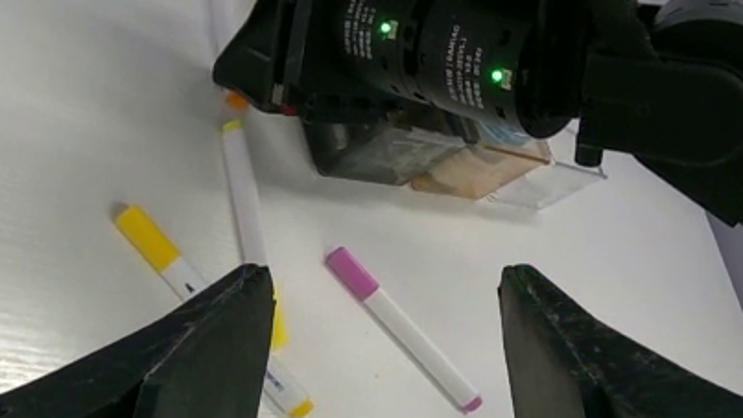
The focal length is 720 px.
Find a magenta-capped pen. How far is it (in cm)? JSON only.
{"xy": [356, 278], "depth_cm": 39.3}
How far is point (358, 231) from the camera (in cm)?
42.1
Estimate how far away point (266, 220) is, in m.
0.377
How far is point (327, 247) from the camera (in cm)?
39.8
